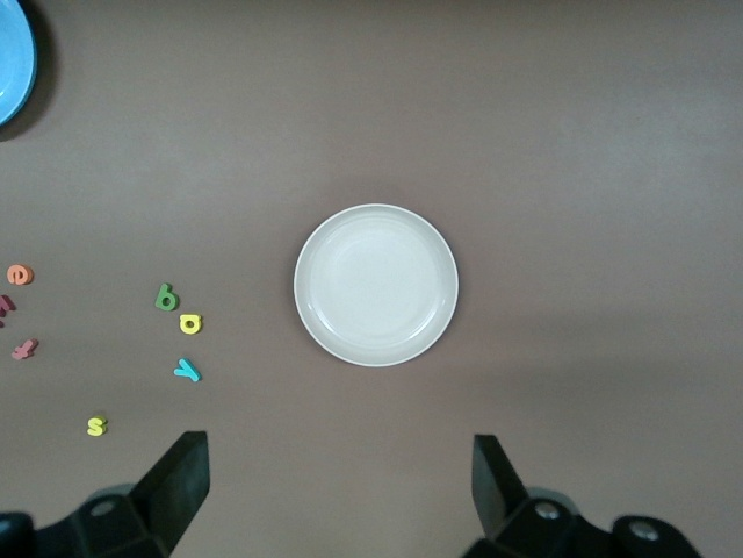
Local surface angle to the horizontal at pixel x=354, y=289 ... 2 degrees
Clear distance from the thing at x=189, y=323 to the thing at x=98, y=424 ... 163 millimeters
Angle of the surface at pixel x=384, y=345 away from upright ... 67 degrees
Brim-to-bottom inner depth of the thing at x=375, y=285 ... 17 millimeters
